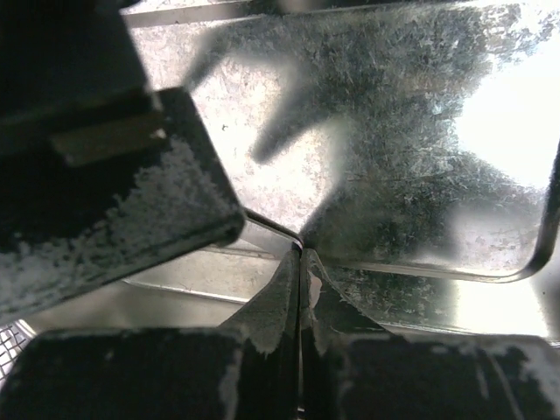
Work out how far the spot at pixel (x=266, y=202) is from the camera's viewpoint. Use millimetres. Roughly 156 millimetres.
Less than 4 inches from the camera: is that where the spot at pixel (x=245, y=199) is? nope
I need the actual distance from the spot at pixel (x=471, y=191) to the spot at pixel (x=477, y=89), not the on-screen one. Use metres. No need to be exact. Approximately 0.03 metres.
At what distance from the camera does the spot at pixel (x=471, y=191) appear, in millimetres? About 123 millimetres.
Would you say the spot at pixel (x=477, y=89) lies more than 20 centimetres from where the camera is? nope
